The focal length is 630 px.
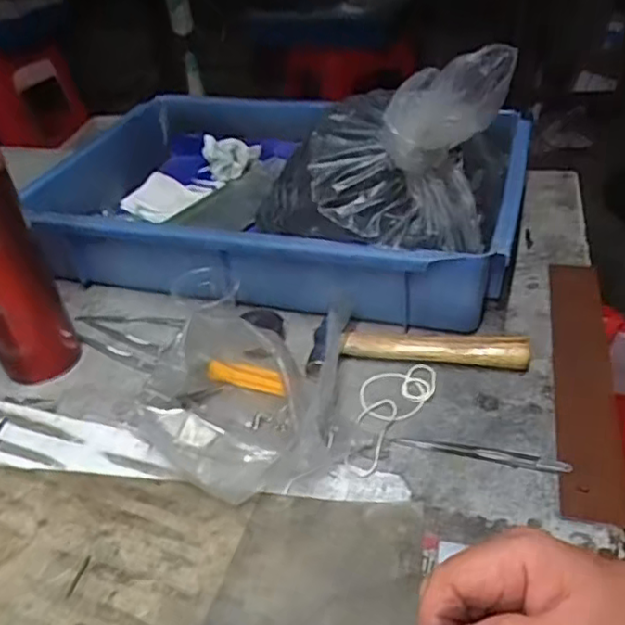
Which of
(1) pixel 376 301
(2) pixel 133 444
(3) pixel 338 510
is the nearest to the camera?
(3) pixel 338 510

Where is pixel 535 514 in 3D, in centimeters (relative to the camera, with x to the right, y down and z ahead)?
(12.8, 11.6, 36.2)

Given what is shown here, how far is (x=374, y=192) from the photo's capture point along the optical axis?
0.464 metres

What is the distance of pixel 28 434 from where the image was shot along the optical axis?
0.446 m

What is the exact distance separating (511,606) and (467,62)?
0.275 meters

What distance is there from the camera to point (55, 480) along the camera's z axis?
1.352 ft

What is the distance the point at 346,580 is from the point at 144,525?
0.418ft

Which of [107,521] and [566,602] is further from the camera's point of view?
[107,521]

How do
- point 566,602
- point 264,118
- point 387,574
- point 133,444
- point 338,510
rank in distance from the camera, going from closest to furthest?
point 566,602, point 387,574, point 338,510, point 133,444, point 264,118

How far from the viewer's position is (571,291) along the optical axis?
1.818 ft

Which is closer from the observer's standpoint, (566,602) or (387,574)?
(566,602)

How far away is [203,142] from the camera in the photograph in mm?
750

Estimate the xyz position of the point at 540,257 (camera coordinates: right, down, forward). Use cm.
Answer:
(20.7, -5.0, 57.4)

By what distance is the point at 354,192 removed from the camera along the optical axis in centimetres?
46.4

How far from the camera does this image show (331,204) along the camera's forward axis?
18.21 inches

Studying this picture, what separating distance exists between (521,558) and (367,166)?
0.992 feet

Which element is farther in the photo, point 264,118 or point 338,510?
point 264,118

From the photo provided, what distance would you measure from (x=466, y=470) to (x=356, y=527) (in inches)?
3.11

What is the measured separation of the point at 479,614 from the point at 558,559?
0.039m

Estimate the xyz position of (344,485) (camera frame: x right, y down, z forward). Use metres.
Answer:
(0.020, 0.107, 0.390)

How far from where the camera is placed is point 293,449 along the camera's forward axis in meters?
0.368

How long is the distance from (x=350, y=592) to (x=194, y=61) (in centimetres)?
243.4

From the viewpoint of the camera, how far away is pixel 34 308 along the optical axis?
0.473 metres
